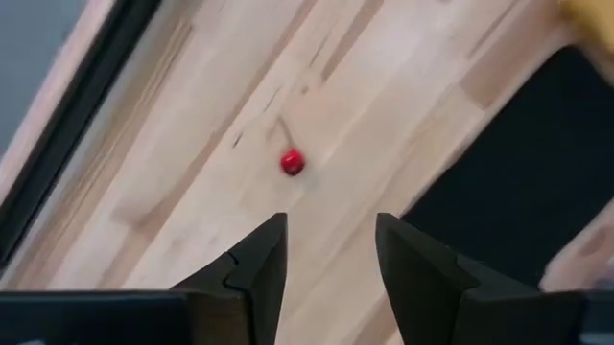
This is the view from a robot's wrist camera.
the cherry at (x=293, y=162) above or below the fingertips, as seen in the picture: above
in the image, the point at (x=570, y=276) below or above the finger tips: below
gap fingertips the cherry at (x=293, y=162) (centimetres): 16
